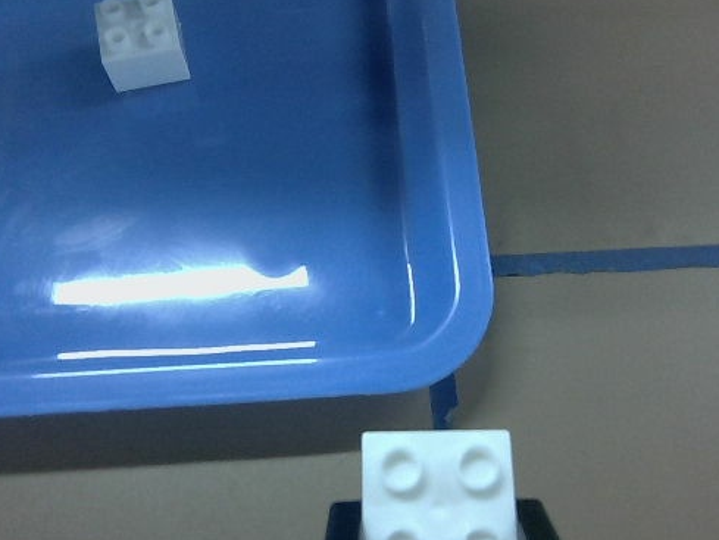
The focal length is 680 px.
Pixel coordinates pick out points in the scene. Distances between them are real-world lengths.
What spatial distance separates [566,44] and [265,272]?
173mm

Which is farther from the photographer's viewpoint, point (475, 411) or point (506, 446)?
point (475, 411)

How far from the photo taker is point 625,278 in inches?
10.46

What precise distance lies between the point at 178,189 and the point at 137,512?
0.410 ft

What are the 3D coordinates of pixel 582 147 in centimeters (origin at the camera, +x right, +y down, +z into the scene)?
(9.5, -5.2, 29.0)

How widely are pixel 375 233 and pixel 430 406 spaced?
0.072 meters

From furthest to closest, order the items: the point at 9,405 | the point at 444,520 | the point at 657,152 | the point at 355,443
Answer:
the point at 657,152 → the point at 355,443 → the point at 9,405 → the point at 444,520

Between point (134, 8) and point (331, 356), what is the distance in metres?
0.173

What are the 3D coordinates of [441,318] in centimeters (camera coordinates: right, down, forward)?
(2.8, 1.6, 22.9)

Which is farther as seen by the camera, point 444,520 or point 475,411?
point 475,411

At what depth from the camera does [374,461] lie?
14.3 cm

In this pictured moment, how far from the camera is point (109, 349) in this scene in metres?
0.254

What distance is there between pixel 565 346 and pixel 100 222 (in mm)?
187

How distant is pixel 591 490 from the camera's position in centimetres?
23.4

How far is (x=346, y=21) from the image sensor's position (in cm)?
31.6

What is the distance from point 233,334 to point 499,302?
102 mm

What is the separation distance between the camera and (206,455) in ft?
0.789

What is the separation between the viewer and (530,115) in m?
0.297

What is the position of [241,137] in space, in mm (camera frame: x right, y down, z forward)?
(-49, -55, 291)

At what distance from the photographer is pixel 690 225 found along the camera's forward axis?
0.275 m

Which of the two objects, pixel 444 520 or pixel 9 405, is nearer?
pixel 444 520

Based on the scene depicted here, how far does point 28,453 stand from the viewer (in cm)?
24.2

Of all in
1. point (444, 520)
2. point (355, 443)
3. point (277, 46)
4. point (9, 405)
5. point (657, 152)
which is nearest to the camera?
point (444, 520)
